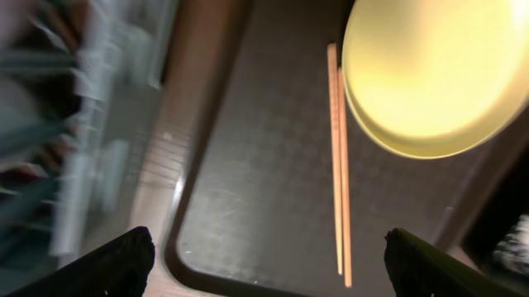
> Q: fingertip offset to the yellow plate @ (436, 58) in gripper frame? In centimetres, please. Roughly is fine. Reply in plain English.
To get to the yellow plate: 15 centimeters right, 4 centimeters up and 17 centimeters forward.
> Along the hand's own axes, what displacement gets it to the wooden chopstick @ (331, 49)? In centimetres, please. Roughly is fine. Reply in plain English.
Go 6 centimeters right, 5 centimeters up and 17 centimeters forward.
